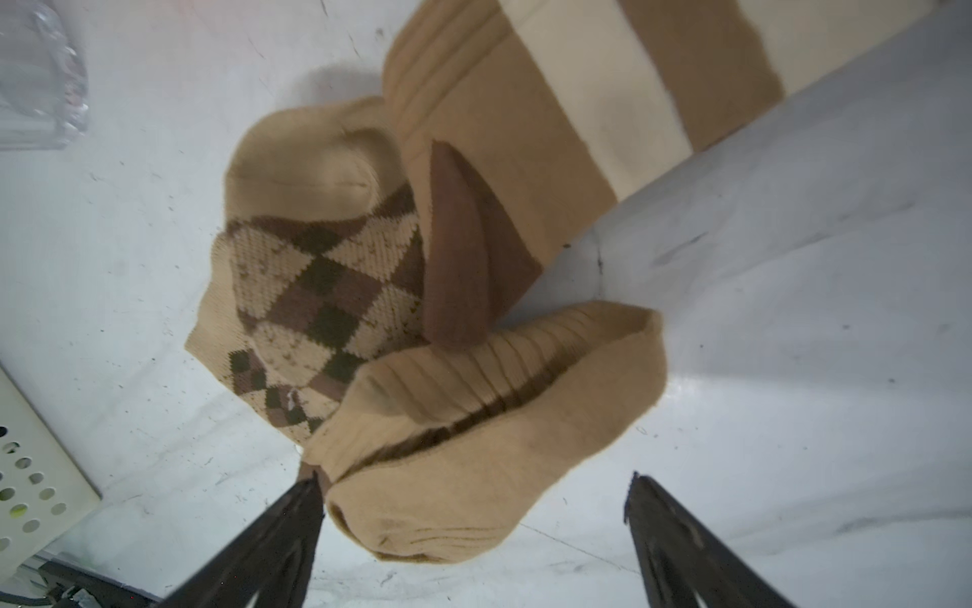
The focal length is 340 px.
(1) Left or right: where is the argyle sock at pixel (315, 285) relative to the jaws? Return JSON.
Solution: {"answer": "left"}
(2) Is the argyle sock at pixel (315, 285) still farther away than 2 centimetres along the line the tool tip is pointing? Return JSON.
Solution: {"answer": true}
